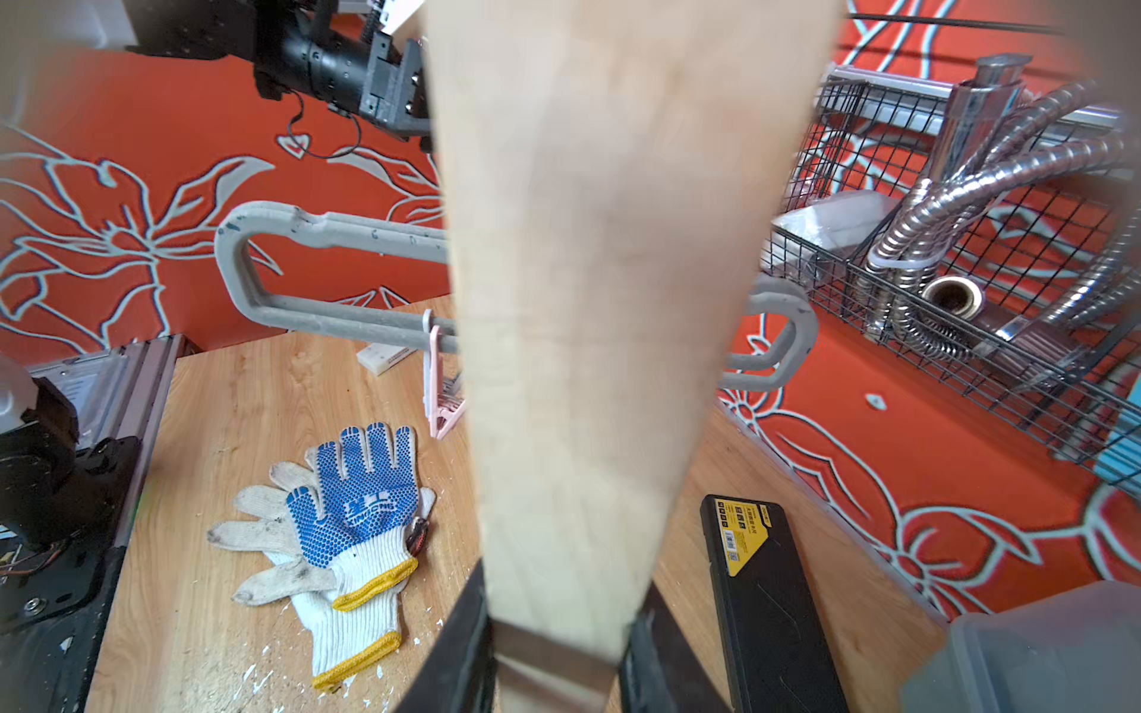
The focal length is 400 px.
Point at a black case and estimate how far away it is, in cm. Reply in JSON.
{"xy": [778, 659], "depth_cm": 34.7}
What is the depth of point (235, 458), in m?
0.494
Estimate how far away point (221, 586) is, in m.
0.390
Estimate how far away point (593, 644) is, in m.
0.075
